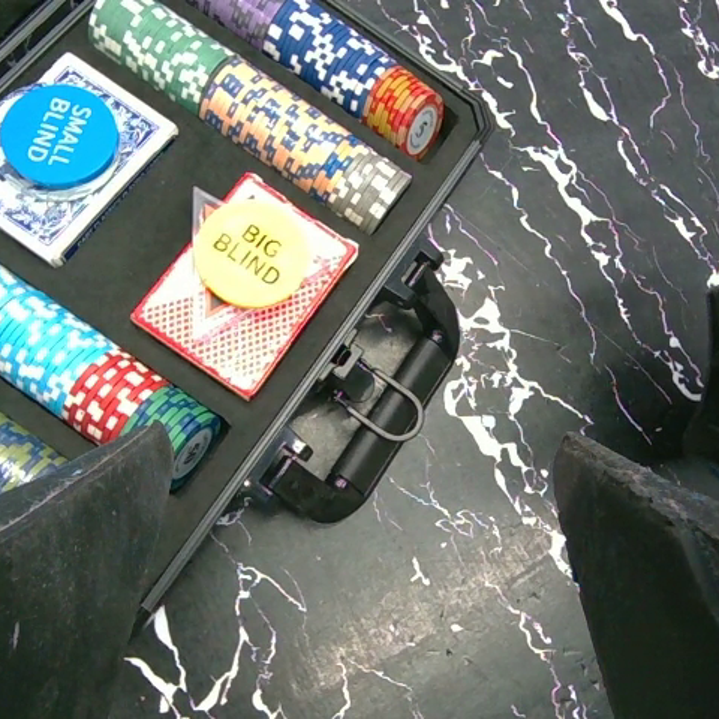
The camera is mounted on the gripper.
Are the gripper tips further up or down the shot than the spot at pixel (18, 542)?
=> Up
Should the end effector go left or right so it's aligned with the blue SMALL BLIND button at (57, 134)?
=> left
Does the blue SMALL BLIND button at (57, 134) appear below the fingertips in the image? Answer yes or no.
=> No
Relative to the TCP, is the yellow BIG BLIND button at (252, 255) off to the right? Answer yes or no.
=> No
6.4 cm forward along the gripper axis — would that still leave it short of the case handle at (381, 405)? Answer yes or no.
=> Yes
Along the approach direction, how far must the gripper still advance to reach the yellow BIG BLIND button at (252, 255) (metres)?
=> 0.138
